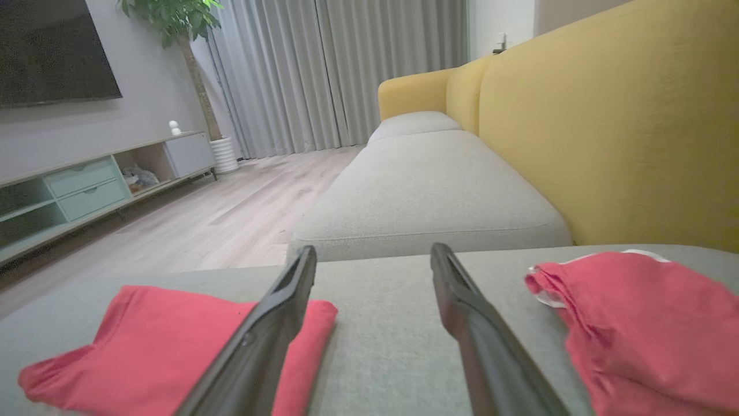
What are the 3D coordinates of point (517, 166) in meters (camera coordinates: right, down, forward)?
(0.444, -0.196, 0.855)

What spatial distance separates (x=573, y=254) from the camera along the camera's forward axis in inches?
14.09

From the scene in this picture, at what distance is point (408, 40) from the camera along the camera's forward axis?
119.49 inches

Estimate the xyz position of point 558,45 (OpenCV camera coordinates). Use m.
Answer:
(0.431, -0.424, 0.630)

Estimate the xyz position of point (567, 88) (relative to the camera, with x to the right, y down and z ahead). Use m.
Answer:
(0.400, -0.289, 0.564)

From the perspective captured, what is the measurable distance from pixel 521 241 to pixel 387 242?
0.761ft

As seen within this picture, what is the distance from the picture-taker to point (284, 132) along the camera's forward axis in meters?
3.607

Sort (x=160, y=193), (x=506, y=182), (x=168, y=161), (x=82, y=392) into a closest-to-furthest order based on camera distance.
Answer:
(x=82, y=392) < (x=506, y=182) < (x=168, y=161) < (x=160, y=193)

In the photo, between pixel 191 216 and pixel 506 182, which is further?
pixel 191 216

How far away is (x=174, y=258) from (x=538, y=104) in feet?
5.183

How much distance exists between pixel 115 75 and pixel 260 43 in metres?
1.569

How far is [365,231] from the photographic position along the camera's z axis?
1.800 feet

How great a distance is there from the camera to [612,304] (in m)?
0.195

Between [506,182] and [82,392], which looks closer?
[82,392]

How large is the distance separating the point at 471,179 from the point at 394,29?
3.109 metres

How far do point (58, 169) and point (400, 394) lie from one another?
2.289 metres

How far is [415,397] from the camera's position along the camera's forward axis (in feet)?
0.632

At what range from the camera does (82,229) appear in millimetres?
2045

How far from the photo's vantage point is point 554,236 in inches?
19.36

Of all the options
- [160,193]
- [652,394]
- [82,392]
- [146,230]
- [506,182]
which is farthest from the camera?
[160,193]

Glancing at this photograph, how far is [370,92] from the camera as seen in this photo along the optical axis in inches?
129.93

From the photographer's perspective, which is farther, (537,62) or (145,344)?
(537,62)
